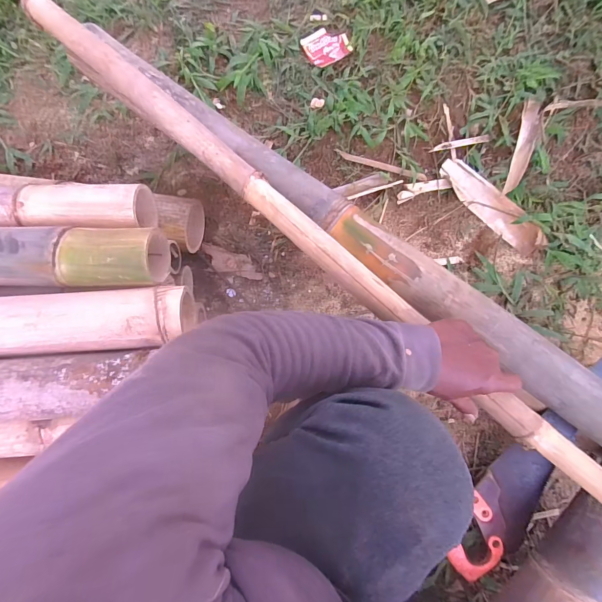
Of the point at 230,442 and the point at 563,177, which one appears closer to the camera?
the point at 230,442

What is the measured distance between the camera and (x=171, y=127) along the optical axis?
51.3 cm

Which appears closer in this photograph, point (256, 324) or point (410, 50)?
point (256, 324)

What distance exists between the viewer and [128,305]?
0.432m

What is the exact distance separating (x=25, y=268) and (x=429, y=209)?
662 mm

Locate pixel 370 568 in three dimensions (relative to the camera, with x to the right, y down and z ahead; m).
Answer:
(0.048, 0.184, 0.245)

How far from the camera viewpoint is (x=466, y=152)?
0.703 meters

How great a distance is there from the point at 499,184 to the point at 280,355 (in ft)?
1.996

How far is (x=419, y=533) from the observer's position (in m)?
0.235

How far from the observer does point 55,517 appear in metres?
0.129

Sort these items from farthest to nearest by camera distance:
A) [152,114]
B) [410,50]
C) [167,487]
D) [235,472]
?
[410,50]
[152,114]
[235,472]
[167,487]

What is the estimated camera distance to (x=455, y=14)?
71.2cm

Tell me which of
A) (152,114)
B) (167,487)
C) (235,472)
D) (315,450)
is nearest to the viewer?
(167,487)

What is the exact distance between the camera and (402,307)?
1.437ft

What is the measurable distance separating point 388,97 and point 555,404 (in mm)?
597

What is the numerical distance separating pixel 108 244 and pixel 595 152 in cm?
87.5

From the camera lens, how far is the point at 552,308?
66.7cm

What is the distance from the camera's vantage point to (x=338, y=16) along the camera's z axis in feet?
2.365

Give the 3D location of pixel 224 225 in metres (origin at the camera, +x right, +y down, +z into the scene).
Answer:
(-0.144, -0.143, 0.672)

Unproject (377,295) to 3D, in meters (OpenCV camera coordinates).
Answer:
(0.094, -0.007, 0.441)

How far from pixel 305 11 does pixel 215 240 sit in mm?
502

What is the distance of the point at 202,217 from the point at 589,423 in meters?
0.653

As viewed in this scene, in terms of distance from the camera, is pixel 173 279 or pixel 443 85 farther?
pixel 443 85
